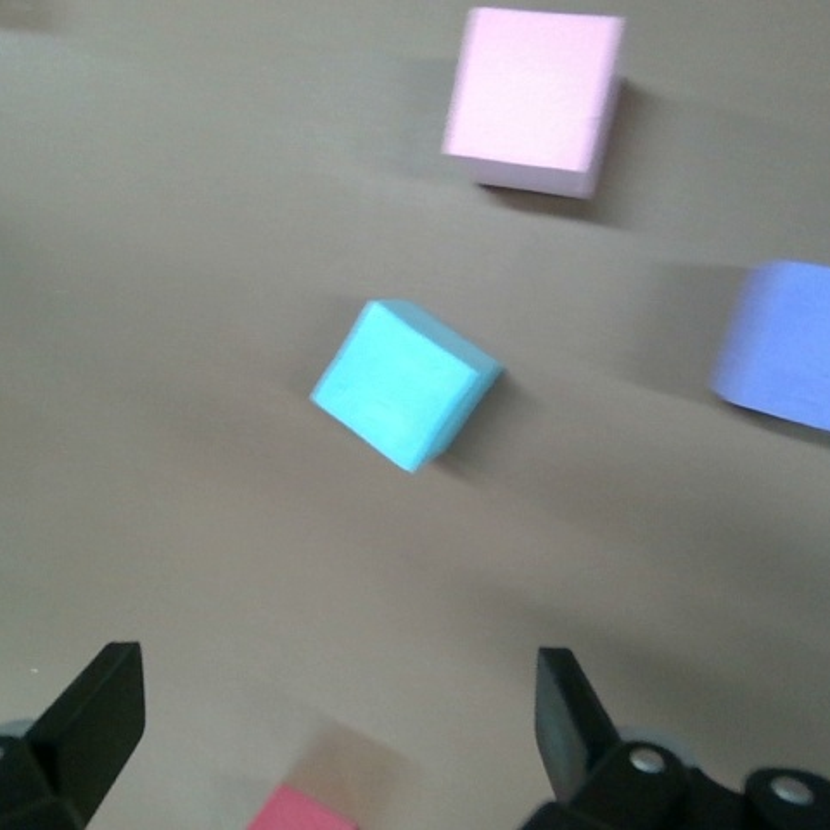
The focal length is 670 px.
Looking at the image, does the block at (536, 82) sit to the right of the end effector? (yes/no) yes
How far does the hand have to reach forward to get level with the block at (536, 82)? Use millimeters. 137 mm
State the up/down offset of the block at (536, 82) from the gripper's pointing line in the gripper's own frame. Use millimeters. up by 186 mm
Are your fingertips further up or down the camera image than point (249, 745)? up
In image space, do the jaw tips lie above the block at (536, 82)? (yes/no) no
